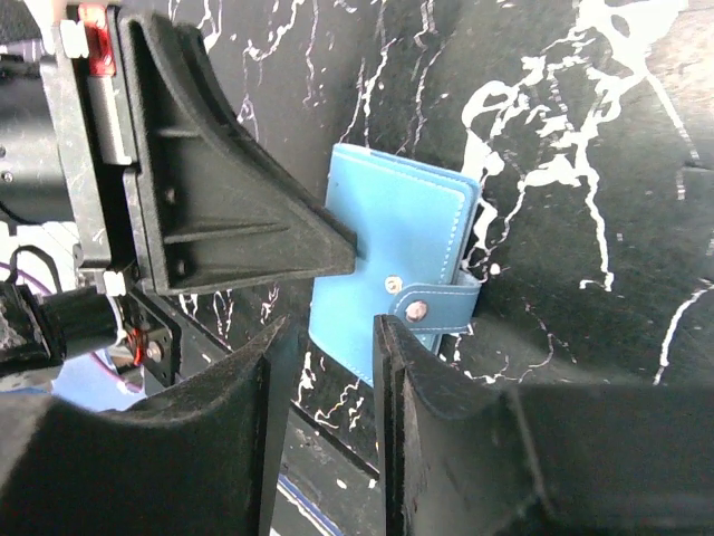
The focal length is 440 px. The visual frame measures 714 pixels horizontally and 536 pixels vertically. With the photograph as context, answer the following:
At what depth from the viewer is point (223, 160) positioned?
16.7 centimetres

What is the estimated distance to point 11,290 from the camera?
34.8cm

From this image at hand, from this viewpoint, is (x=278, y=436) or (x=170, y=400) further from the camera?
(x=278, y=436)

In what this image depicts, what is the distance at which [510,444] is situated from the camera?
4.3 centimetres

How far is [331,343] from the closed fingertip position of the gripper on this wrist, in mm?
81

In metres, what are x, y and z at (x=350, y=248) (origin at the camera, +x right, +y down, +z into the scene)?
(-0.003, -0.010, 0.191)

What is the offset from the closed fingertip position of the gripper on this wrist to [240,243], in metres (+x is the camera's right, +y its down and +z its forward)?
(-0.041, -0.029, 0.033)

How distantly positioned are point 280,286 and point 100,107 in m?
0.15

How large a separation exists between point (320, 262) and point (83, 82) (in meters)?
0.10

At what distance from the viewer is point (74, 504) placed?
0.127ft

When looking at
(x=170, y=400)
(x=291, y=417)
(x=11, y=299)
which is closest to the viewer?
(x=170, y=400)

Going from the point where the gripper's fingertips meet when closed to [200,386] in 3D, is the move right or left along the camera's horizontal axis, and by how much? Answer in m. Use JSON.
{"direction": "left", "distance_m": 0.023}

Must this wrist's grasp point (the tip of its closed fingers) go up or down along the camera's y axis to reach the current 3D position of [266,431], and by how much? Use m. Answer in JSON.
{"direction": "down", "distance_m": 0.021}

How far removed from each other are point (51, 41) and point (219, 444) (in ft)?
0.44

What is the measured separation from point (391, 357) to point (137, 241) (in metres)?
0.11

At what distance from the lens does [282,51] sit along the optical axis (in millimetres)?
231

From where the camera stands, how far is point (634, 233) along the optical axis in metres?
0.15

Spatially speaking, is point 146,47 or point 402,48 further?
point 402,48

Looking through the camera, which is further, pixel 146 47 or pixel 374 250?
pixel 374 250

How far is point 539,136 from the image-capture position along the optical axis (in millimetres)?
163

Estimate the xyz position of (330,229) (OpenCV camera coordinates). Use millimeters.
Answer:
(-11, -18, 187)

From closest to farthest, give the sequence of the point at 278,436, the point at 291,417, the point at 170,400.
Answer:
the point at 170,400
the point at 278,436
the point at 291,417

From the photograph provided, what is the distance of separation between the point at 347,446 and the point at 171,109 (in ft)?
0.68

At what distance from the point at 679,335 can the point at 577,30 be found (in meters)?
0.11

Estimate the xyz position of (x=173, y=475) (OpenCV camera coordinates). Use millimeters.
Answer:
(-23, 25, 54)

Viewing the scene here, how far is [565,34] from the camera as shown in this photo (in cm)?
15.0

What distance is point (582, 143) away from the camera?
0.15 meters
